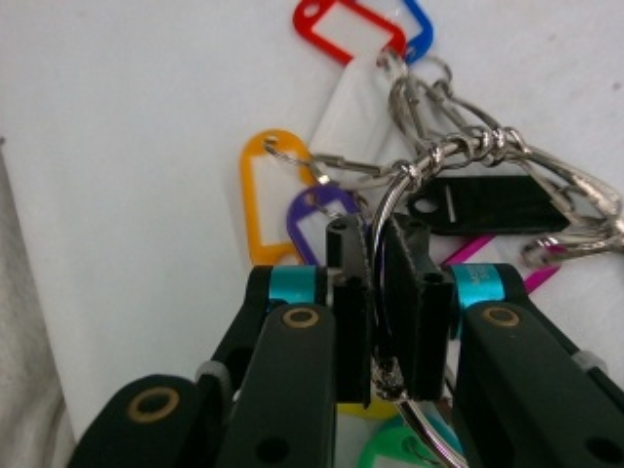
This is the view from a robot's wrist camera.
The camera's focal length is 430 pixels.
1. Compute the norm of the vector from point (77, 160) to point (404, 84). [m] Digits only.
0.118
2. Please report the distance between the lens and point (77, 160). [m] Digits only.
0.155
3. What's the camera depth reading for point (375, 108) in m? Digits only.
0.140
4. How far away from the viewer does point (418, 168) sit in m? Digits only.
0.098
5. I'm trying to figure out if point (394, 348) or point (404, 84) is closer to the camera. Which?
point (394, 348)
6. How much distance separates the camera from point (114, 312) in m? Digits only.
0.135
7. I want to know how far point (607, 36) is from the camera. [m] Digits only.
0.141
